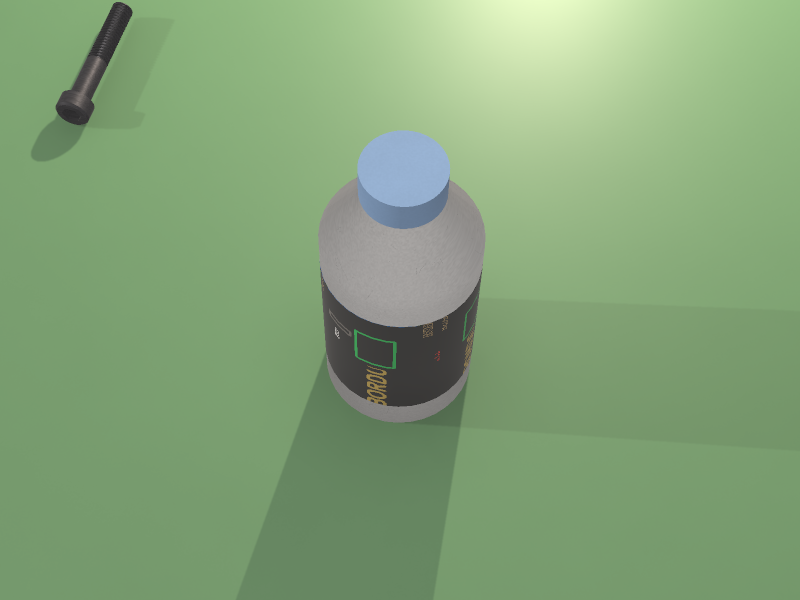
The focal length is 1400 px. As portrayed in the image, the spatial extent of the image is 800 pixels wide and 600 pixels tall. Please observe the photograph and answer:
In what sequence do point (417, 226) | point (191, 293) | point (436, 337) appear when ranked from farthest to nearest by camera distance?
point (191, 293) → point (436, 337) → point (417, 226)

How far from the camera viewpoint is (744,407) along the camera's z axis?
21.96 inches

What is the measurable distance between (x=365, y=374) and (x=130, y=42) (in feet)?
0.728

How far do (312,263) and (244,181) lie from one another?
0.052m

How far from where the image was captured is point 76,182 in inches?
23.88

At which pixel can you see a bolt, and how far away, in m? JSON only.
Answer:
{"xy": [94, 67], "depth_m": 0.622}

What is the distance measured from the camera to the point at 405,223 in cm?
45.2

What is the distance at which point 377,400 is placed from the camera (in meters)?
0.537

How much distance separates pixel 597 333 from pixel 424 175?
0.154 metres

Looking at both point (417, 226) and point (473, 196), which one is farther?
point (473, 196)

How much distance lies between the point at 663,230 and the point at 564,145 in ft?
0.195

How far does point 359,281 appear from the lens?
471 millimetres

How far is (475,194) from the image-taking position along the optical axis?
1.989ft

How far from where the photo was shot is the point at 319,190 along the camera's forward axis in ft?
1.989

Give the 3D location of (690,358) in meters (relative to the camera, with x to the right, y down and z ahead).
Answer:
(0.118, 0.024, 0.568)

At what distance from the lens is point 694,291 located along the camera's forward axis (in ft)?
1.915

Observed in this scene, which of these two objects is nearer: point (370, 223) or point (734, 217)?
point (370, 223)

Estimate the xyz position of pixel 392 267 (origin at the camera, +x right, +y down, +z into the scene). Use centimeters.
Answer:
(-0.2, -1.1, 46.4)
